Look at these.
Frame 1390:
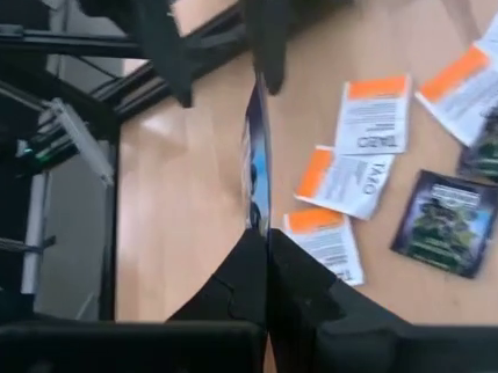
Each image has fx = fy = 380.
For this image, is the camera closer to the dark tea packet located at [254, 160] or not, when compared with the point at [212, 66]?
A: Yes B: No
A
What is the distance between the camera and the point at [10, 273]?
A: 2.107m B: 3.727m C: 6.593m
A
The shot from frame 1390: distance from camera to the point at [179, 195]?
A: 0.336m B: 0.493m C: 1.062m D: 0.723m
B
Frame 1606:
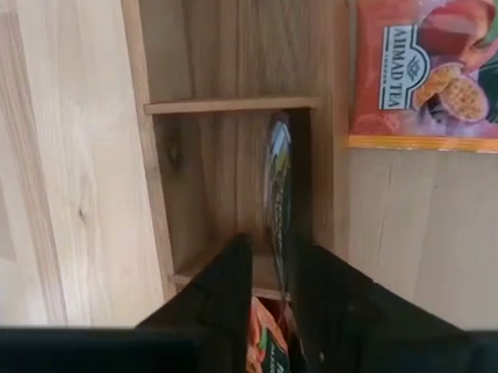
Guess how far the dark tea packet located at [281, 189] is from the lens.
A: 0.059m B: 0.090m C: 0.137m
C
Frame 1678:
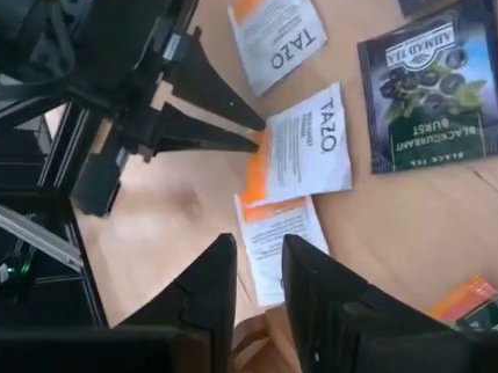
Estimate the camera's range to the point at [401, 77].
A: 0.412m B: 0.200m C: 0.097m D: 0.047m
B
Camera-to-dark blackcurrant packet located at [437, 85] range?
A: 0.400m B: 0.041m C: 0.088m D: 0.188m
D
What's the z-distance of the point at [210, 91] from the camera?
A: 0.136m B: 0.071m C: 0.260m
C
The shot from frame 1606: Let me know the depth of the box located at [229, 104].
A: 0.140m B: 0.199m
A
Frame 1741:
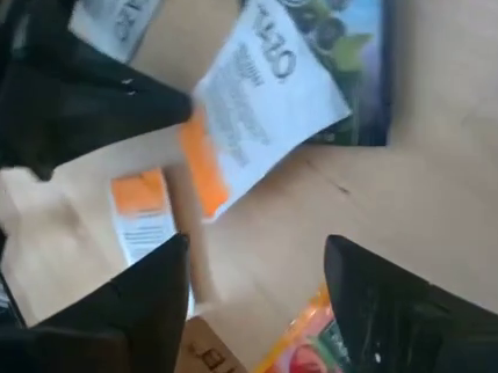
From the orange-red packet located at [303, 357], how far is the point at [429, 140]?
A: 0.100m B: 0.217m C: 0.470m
A
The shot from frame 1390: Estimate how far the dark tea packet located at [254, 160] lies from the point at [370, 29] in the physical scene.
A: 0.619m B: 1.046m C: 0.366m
C
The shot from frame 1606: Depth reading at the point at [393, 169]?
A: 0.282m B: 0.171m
B
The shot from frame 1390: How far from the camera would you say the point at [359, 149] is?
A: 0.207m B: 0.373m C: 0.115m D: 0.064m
B
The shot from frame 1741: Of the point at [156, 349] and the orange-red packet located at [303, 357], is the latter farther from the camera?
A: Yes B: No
A
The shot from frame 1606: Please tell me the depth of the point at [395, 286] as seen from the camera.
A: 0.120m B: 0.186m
B
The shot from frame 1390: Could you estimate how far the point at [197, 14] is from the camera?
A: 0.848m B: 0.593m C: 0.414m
B
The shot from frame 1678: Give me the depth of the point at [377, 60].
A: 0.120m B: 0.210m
B
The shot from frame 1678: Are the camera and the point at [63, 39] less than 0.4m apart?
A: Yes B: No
A
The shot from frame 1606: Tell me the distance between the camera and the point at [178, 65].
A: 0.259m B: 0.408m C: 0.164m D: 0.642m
C
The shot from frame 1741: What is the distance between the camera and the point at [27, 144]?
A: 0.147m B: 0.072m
A
